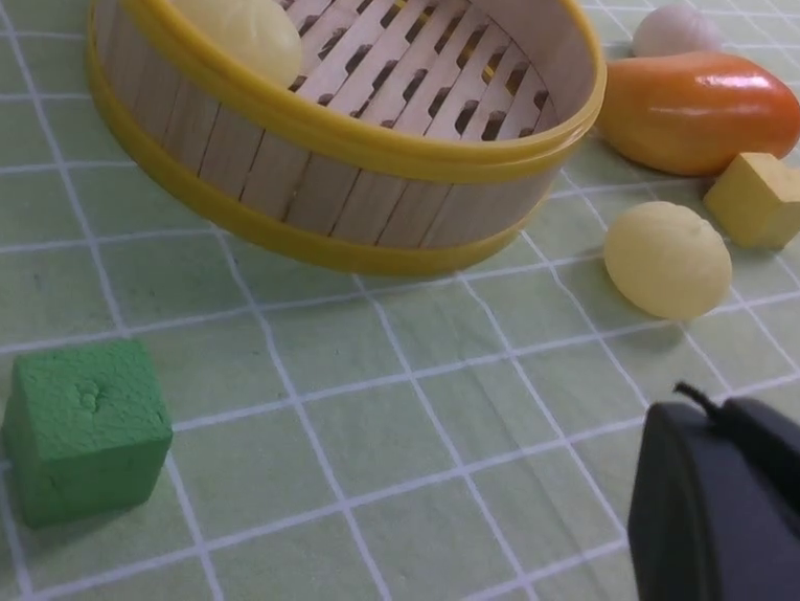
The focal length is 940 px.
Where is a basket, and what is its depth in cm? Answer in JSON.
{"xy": [376, 170], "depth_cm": 32.9}
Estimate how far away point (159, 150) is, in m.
0.355
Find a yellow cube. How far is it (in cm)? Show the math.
Pixel: (762, 199)
Edges: (726, 170), (798, 232)
Size in pixels = √((798 - 726)² + (232 - 170)²) = 95 px
True size ≈ 4.7 cm
Depth = focal length · true size / size in pixels = 940 · 4.7 / 95 = 46.5 cm
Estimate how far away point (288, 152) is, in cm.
33.0
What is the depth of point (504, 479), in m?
0.322
